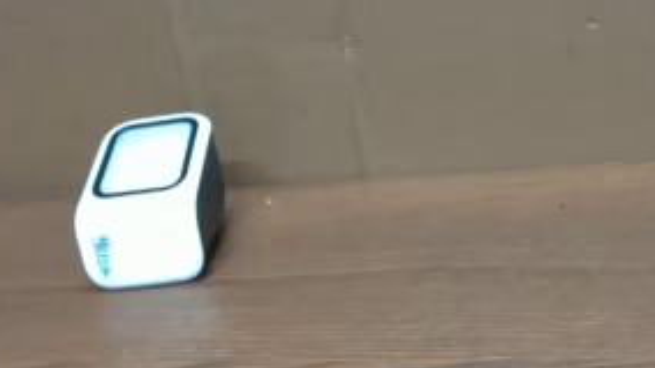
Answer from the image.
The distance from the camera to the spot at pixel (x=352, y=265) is 52 centimeters.
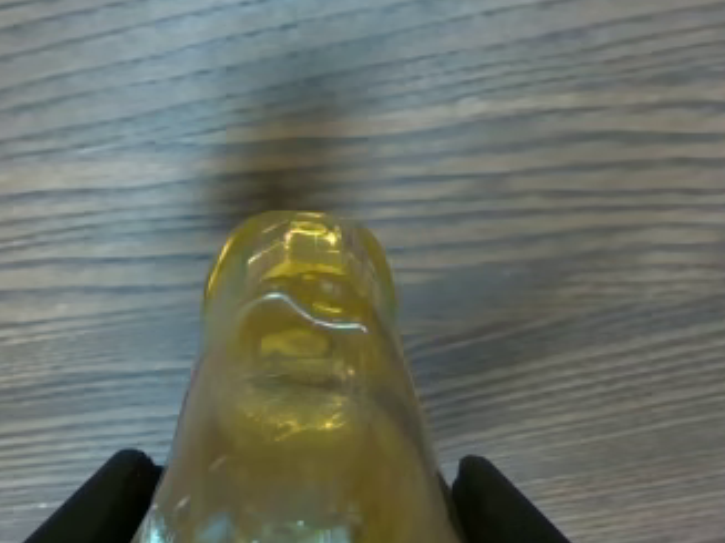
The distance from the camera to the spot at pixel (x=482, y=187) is 23 centimeters.
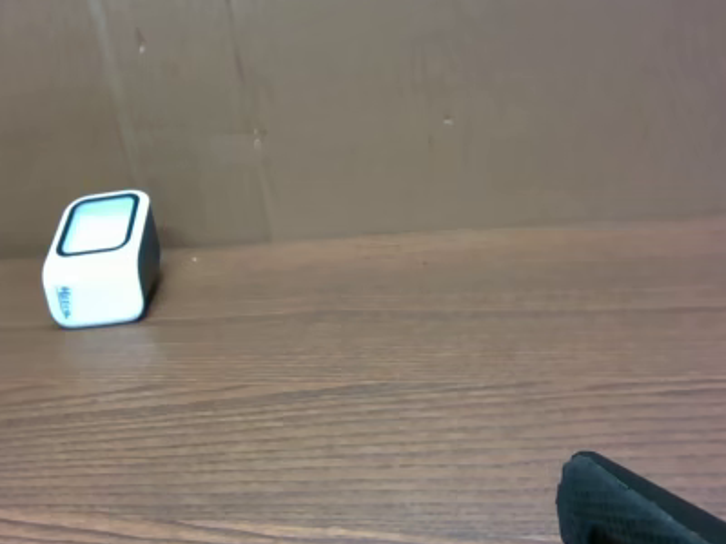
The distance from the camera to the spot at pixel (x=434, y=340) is 46 centimeters.
